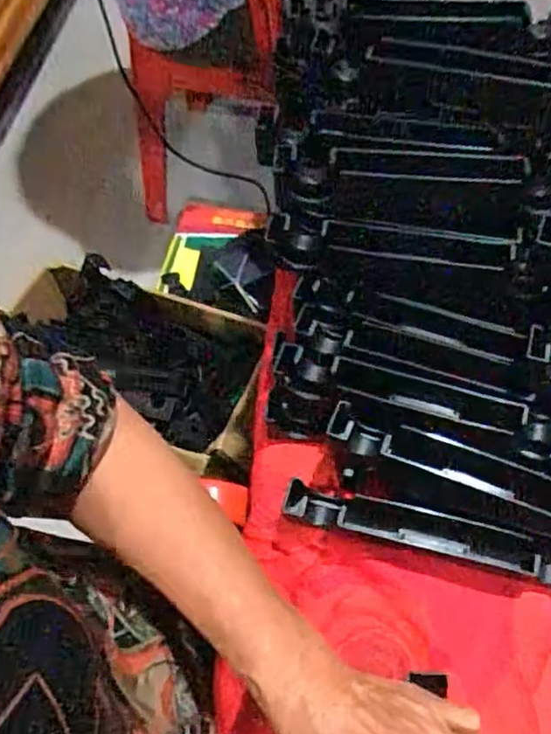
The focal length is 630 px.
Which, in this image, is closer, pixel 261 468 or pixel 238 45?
pixel 261 468

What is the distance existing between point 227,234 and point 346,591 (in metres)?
0.88

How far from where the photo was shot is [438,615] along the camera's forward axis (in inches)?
14.54

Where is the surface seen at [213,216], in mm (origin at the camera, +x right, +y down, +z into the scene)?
(-99, -251, 1175)

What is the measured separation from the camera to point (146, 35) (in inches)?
43.63

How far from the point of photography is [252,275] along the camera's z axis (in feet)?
3.29

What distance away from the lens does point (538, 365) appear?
380mm

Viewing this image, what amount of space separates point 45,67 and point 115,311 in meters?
0.76

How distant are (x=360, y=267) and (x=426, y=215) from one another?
0.179ft

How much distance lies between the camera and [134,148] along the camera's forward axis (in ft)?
4.33

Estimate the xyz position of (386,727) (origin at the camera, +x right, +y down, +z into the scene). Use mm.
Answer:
(56, 183, 293)

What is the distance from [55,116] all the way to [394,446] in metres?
1.33

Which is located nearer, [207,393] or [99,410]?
[99,410]

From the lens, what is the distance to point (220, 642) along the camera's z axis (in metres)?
0.33

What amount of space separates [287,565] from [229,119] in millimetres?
936

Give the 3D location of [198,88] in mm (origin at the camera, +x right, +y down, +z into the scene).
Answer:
(-116, -446, 1145)

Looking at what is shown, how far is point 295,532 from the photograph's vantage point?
0.41m

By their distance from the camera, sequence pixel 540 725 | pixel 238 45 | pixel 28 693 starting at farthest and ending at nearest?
pixel 238 45 > pixel 540 725 > pixel 28 693

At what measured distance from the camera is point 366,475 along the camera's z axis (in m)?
0.40

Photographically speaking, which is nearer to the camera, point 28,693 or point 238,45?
point 28,693

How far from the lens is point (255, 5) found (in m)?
0.94

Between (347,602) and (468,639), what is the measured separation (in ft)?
0.26

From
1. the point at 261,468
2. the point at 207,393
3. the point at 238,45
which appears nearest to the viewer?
the point at 261,468
